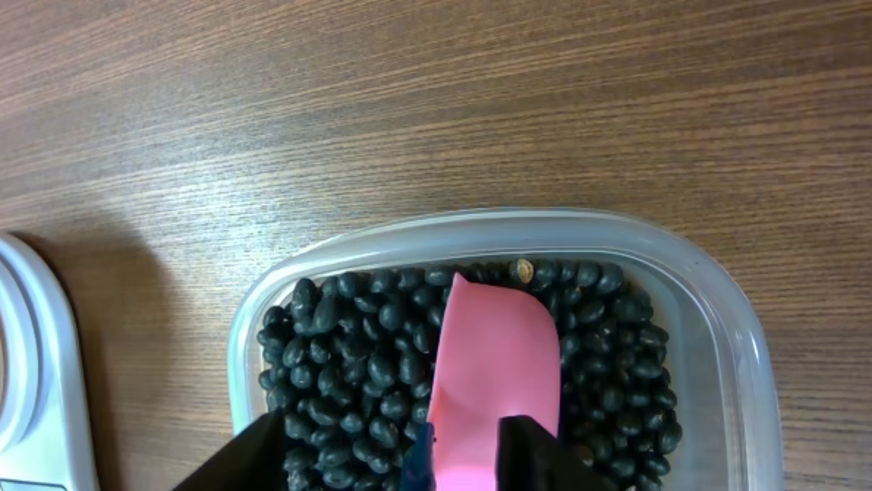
Question: To get the scale @ (24, 484) out of the picture by the shortest sideways route, do I slide it right or left?
Answer: left

Question: If you were aiming the camera, would you swing it left or right to put the scale @ (24, 484) dead centre?
Answer: left

